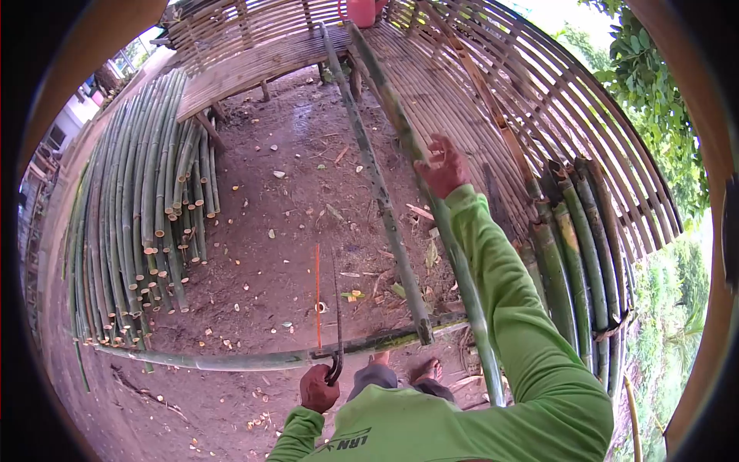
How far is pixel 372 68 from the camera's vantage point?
0.675 m

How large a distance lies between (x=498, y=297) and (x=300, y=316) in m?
1.129

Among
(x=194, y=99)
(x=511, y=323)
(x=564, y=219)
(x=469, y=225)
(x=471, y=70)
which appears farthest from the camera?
(x=194, y=99)

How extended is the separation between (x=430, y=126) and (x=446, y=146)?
640 millimetres

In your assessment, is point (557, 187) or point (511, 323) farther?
point (557, 187)

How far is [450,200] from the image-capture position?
38.5 centimetres

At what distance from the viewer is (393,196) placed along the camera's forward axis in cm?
144.8

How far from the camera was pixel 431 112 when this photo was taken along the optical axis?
98.0cm

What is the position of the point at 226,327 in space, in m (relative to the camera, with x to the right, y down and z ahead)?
(-0.868, 0.555, 1.095)

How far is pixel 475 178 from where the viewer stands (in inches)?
33.88

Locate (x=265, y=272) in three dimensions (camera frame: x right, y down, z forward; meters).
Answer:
(-0.648, 0.238, 1.263)

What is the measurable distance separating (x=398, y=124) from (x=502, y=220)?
0.511m

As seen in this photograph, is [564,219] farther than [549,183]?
No

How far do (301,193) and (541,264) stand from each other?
1.345m

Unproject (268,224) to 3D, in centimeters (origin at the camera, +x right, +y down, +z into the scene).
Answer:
(-66.9, -4.3, 136.1)

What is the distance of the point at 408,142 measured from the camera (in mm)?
656

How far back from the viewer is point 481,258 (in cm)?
34.7

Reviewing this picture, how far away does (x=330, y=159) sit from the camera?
1.524m

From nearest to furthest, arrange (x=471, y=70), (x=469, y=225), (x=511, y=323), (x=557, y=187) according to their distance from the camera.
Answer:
1. (x=511, y=323)
2. (x=469, y=225)
3. (x=557, y=187)
4. (x=471, y=70)

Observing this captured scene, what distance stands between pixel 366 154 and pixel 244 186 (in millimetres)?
1069

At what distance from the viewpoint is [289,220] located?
4.497ft

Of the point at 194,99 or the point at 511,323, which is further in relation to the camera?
the point at 194,99

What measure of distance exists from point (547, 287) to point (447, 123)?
79.4cm
